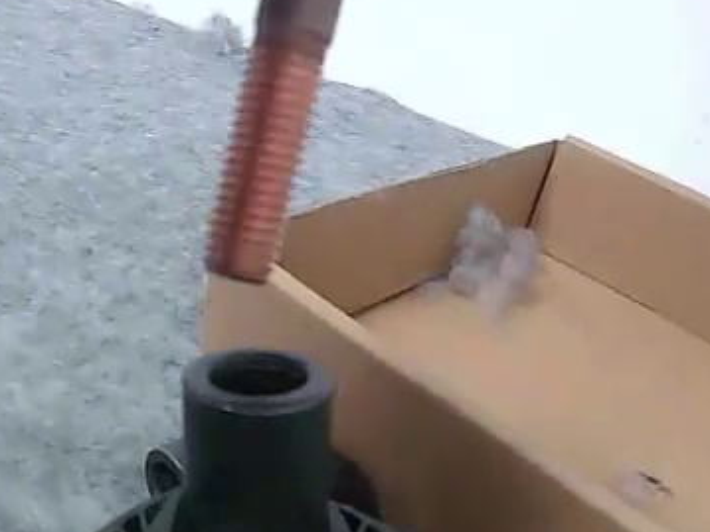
Can you tell how far the box wall at pixel [489, 513] is from the camera, in cm? Digits only. Answer: 16.7
Which is farther from the spot the photo was taken from, pixel [685, 145] or the upright black sleeve at pixel [256, 477]? Answer: pixel [685, 145]
So how far away from us is the bolt at pixel [273, 117] in this picture, in cm? Digits only. Answer: 9.9
